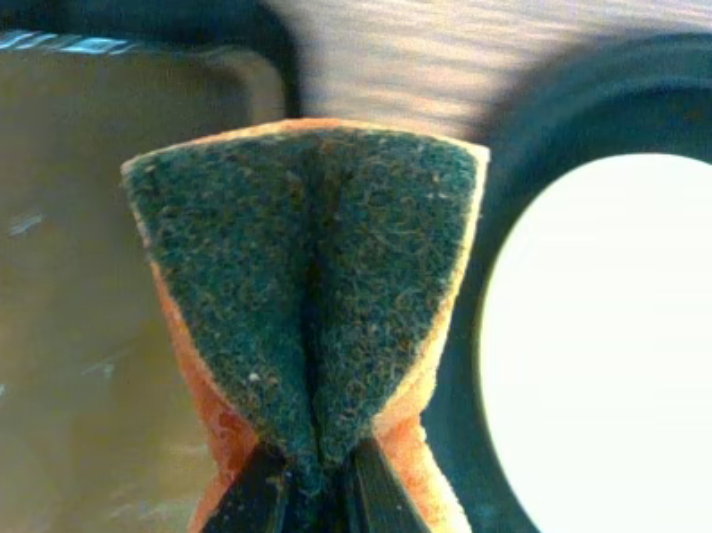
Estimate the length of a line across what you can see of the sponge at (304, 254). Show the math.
True size ≈ 5.6 cm
Edges: (302, 489), (306, 121)
Size in pixels = √((306 - 302)² + (489 - 121)²) = 368 px
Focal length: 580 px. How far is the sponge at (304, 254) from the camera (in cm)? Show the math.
Distance = focal length · true size / size in pixels = 580 · 5.6 / 368 = 8.8 cm
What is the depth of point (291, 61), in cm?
21.7
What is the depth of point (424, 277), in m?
0.09
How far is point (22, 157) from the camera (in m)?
0.20
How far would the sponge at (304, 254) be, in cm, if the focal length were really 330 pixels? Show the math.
Distance = focal length · true size / size in pixels = 330 · 5.6 / 368 = 5.0 cm
